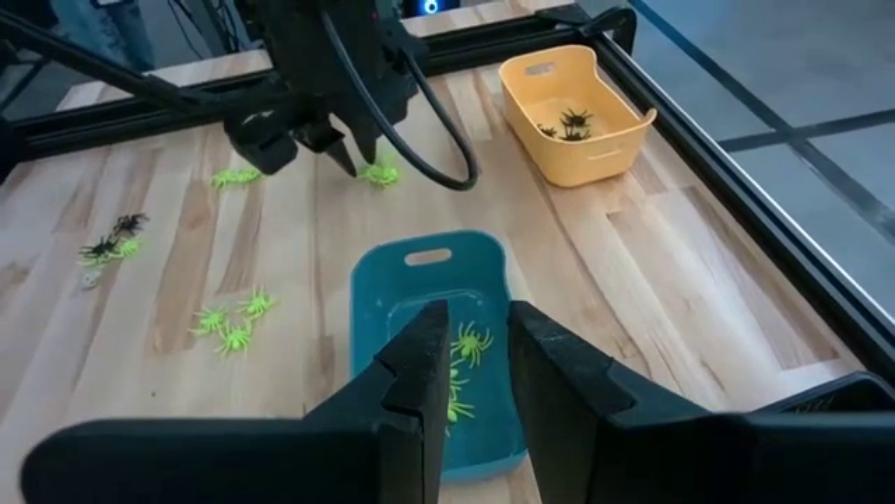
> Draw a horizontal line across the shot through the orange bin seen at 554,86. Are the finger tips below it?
yes
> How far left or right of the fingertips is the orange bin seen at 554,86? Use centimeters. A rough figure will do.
11 to the right
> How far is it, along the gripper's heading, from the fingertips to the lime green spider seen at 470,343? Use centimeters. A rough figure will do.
18
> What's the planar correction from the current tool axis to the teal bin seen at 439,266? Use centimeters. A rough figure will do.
1 to the left / 7 down
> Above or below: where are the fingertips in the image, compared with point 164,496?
above
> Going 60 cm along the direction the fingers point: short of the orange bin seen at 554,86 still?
no
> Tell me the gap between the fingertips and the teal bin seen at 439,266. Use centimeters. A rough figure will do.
22
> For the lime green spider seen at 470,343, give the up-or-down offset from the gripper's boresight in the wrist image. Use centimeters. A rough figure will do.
12 down
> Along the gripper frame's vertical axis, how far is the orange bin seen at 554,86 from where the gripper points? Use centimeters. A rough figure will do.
5 up
